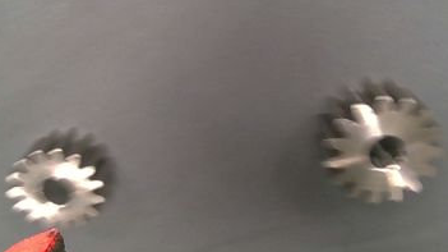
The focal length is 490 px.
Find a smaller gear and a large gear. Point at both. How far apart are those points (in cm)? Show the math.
Smaller gear: pixel (58, 184), depth ≈ 23.1 cm
Large gear: pixel (380, 133), depth ≈ 21.2 cm
Offset across the image ≈ 14.9 cm
Depth offset = 23.1 - 21.2 = 1.9 cm
Distance = sqrt(offset across the image^2 + depth offset^2) = sqrt(14.9^2 + 1.9^2) = 15.0 cm
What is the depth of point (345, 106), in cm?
22.8
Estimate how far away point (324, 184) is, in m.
0.242
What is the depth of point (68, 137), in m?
0.235
